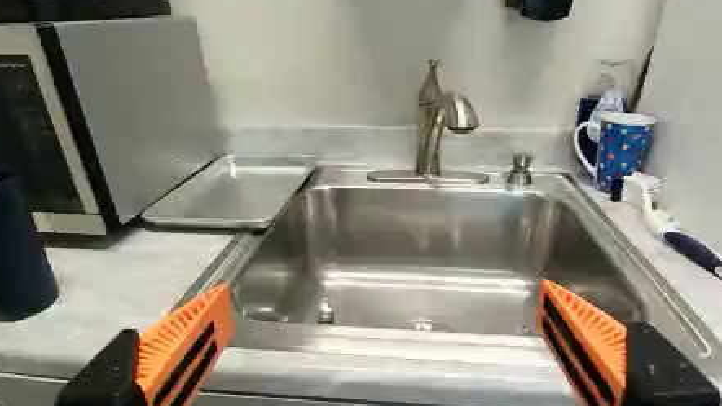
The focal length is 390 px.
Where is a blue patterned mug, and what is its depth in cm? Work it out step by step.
Location: (625, 132)
Edge pixels: (601, 114), (637, 169)
Span in the image = sqrt((637 - 601)^2 + (169 - 114)^2) = 66 px
Physical span: about 11.7 cm
Depth = focal length * physical span / span in the image = 390 * 11.7 / 66 = 69.1 cm
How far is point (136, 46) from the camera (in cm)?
58.4
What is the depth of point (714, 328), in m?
0.42
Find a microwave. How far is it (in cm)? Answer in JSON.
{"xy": [96, 108], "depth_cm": 52.5}
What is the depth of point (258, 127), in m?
0.85
